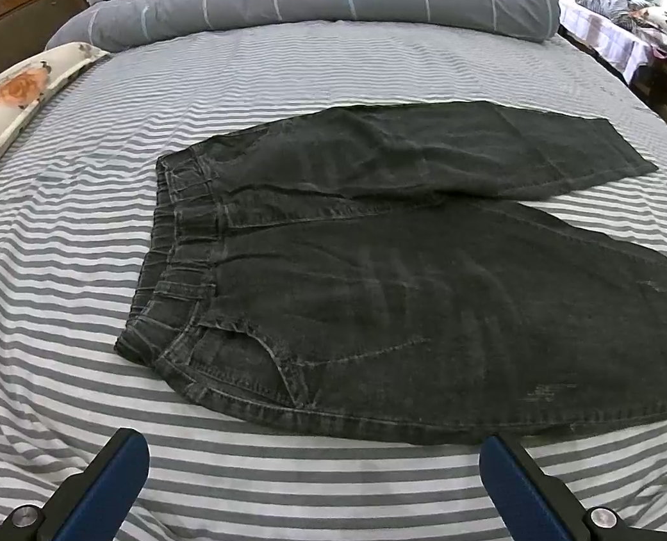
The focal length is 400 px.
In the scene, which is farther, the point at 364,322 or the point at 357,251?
the point at 357,251

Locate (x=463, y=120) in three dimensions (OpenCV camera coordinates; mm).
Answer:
(184, -215, 512)

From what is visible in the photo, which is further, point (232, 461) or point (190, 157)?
point (190, 157)

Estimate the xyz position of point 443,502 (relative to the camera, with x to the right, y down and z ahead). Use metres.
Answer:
(0.078, 0.155, 0.228)

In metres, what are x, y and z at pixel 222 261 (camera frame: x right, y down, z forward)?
(-0.099, -0.009, 0.343)

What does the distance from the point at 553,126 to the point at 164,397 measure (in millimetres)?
641

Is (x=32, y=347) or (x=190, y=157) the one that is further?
(x=190, y=157)

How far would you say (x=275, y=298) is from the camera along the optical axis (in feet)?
1.041

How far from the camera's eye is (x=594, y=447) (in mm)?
248

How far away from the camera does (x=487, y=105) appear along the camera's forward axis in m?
0.547

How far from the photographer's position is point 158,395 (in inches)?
10.62

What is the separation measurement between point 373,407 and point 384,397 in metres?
0.011

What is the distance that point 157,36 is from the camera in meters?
0.876

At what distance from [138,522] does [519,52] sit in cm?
110.7

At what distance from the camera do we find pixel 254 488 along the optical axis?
0.232 metres

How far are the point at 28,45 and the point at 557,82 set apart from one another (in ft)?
5.364

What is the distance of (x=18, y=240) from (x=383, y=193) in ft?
1.449

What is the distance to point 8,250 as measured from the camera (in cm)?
35.8

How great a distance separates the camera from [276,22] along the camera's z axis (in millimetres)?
884

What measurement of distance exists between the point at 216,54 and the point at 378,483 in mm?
836

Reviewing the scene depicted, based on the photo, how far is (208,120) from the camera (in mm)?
520

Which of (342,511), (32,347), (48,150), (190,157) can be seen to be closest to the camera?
(342,511)

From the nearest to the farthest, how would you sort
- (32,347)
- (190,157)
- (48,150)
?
(32,347), (190,157), (48,150)
